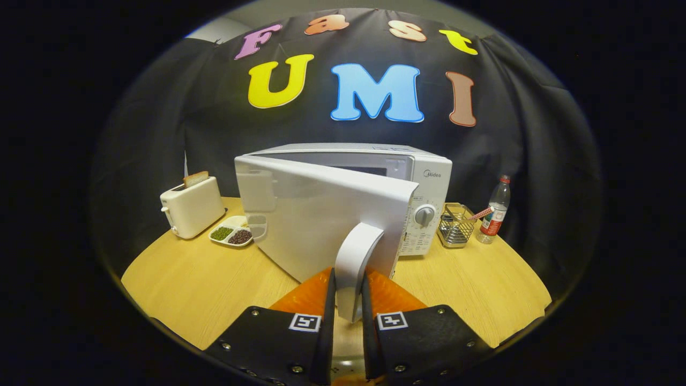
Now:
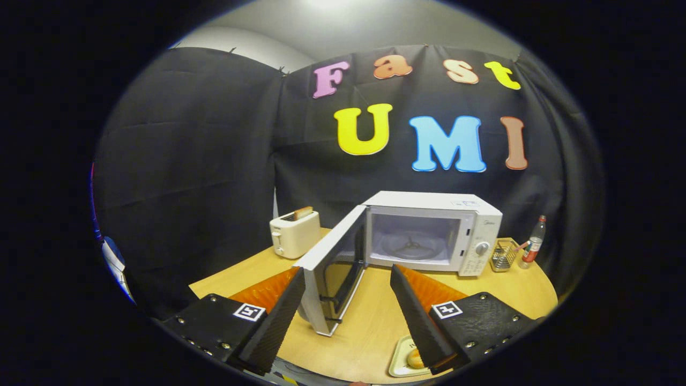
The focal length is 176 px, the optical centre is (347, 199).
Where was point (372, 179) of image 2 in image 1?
[282, 136]
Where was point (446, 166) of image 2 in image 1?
[373, 114]
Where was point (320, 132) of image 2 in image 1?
[231, 91]
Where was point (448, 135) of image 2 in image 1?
[377, 82]
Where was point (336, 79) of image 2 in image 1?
[263, 40]
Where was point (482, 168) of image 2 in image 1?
[419, 118]
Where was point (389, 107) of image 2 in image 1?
[310, 57]
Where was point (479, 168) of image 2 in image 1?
[415, 118]
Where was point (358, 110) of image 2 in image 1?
[275, 63]
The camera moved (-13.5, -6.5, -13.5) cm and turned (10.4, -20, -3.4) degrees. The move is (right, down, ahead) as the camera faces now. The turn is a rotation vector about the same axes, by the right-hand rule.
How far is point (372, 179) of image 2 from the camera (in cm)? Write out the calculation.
Same point in image 1: (282, 136)
Lens distortion: too large to triangulate
Estimated depth ≈ 86.4 cm
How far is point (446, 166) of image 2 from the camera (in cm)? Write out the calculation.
Same point in image 1: (373, 114)
Lens distortion: too large to triangulate
Estimated depth ≈ 70.5 cm
